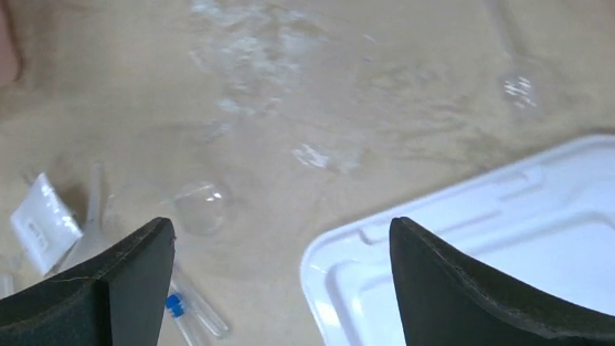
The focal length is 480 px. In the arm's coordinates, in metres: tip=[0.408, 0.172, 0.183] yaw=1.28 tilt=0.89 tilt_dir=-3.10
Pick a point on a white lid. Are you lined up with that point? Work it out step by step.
White lid: at (574, 219)
Where the gripper would land if it went straight down: (383, 183)
Error right in the image ≈ 0.105 m
Error up in the image ≈ -0.016 m
Image right, in the arm's axes = (cos(yaw), sin(yaw)) = (cos(1.28), sin(1.28)) = (0.287, 0.958)
Image up, in the arm's axes = (-sin(yaw), cos(yaw)) = (-0.958, 0.287)
Move = error right × image right + error up × image up = 0.105 × (0.287, 0.958) + (-0.016) × (-0.958, 0.287) = (0.045, 0.096) m
Target = tip + move = (0.408, 0.172) + (0.045, 0.096) = (0.453, 0.268) m
Length of the move = √(0.045² + 0.096²) = 0.106 m
Lined up (within 0.02 m)? 0.106 ≥ 0.02, so no
